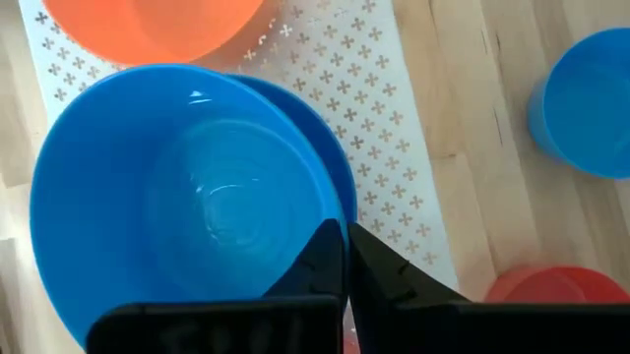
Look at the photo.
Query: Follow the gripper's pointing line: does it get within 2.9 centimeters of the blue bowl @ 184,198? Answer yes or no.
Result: no
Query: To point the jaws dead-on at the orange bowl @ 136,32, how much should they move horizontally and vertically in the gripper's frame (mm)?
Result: 106 millimeters to the left / 72 millimeters up
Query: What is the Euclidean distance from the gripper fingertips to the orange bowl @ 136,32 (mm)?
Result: 155 millimeters
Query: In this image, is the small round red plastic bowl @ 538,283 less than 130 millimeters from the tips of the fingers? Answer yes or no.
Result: no
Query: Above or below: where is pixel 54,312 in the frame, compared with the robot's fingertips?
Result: below
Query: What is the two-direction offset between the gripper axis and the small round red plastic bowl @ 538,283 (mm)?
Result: 195 millimeters to the right / 136 millimeters down
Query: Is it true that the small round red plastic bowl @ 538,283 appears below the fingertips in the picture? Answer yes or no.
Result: yes
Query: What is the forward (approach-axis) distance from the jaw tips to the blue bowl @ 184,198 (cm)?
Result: 3.5 centimeters
